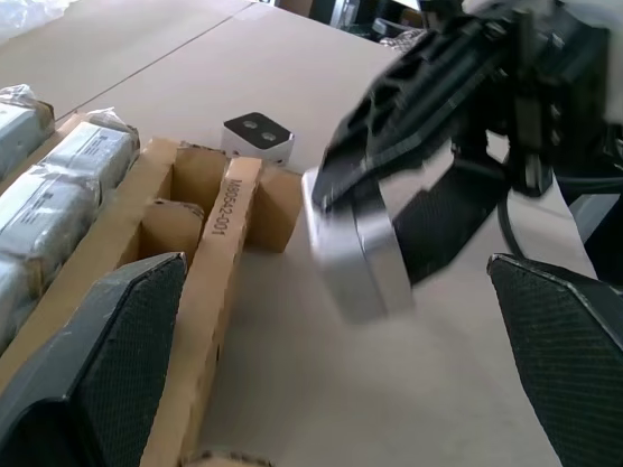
What's the camera's distance to the surface at column 570, row 347? In millimeters, please. roughly 73 mm
Of the two, the surface at column 170, row 165 and the surface at column 429, row 155, which is closest to the camera? the surface at column 429, row 155
For the surface at column 174, row 309 and the surface at column 550, row 13, which is farther from the camera? the surface at column 550, row 13
Checking: how far is the surface at column 232, row 287 from my camera right now? In millimeters, please. roughly 193 mm
The surface at column 426, row 268 and the surface at column 570, row 347: distance? In millimeters, please. roughly 73 mm
the depth at the surface at column 426, row 268? In millimeters, please. roughly 146 mm
